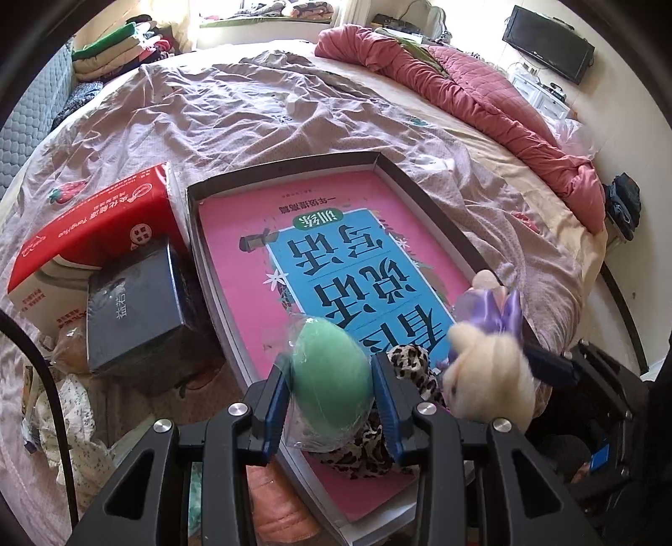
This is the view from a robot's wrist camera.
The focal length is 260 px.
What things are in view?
Shallow tray, green egg-shaped item, plush toy, leopard-print cloth, boxes, pink quilted item, folded fabrics, wall screen
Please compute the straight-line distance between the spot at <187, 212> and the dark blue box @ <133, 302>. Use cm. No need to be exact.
approximately 10 centimeters
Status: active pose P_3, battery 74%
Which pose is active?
P_3
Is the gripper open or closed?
The gripper is open, with its jaws apart on either side of the green item.
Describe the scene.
A black gripper is over a bed with a rumpled, pale sheet. On the bed are a shallow tray holding a pink and blue printed sheet, a green egg-shaped item in clear plastic, a plush toy with a purple bow, and some boxes. A pink quilted item, folded fabrics and a wall-mounted screen are visible farther back.
